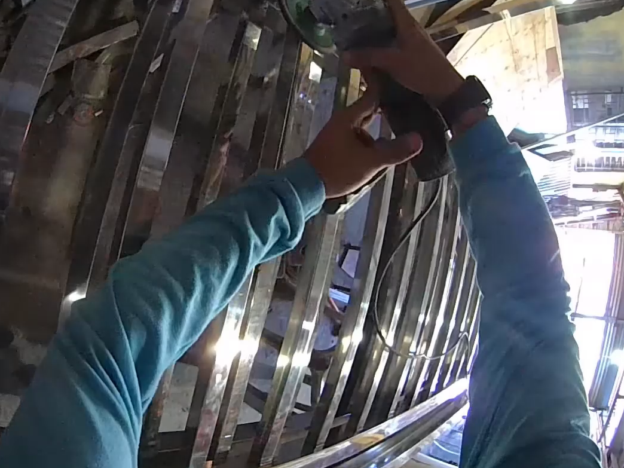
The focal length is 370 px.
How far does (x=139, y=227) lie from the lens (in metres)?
0.291

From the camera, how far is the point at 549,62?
1.989 meters

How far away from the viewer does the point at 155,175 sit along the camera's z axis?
30.1cm

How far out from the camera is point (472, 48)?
1744 millimetres

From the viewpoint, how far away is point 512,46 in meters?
1.750

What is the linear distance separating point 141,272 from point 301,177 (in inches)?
6.34

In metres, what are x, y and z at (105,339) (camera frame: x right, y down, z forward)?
(-0.129, 0.071, 0.203)

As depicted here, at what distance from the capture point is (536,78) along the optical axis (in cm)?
211.9

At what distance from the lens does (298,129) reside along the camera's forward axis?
0.498 m

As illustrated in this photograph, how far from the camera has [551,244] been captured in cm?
30.4

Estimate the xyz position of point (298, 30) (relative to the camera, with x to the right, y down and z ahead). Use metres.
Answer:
(-0.006, -0.222, 0.361)

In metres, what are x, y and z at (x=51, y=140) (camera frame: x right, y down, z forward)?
(-0.759, -0.272, 0.864)

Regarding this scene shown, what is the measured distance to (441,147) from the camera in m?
0.397
